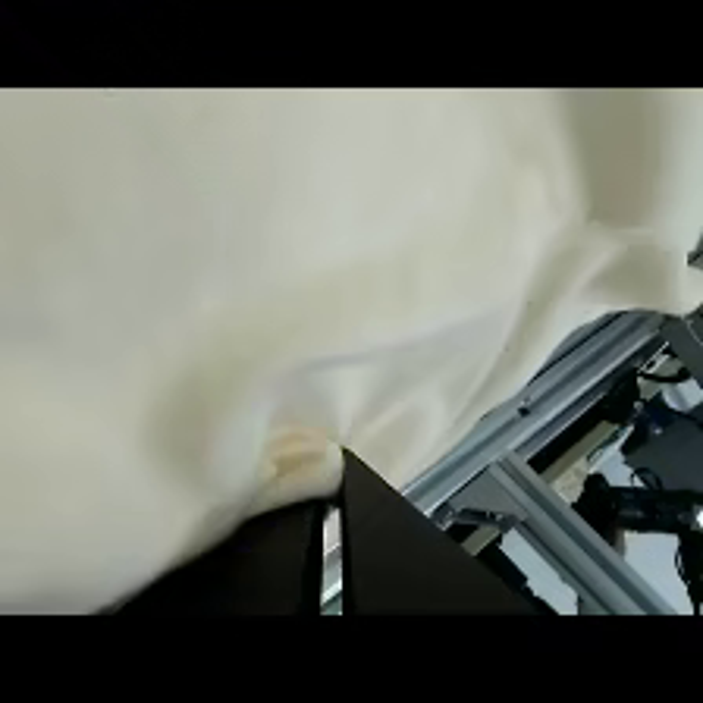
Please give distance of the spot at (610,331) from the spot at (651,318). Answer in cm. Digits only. 3.7
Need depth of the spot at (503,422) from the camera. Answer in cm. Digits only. 37.5
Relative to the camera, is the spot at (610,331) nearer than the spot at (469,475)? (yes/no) No
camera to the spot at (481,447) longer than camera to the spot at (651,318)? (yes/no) No
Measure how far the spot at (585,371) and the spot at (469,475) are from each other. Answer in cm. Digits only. 10.3
